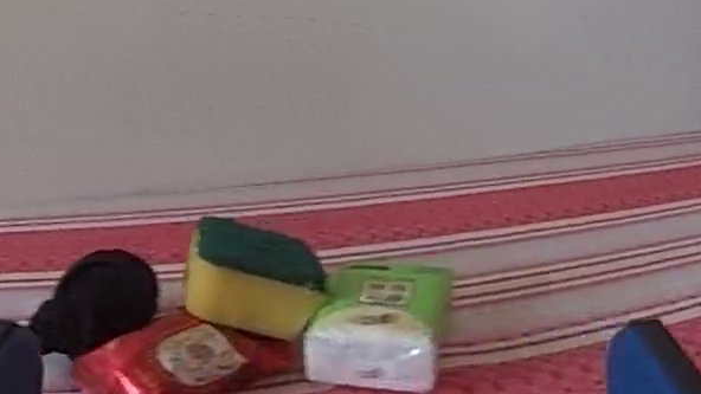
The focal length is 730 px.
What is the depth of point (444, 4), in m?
0.47
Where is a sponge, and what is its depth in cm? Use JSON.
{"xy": [245, 278], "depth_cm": 27.9}
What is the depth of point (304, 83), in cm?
46.3
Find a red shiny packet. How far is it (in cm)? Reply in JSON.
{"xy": [160, 375], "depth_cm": 24.4}
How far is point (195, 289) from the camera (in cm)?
28.0
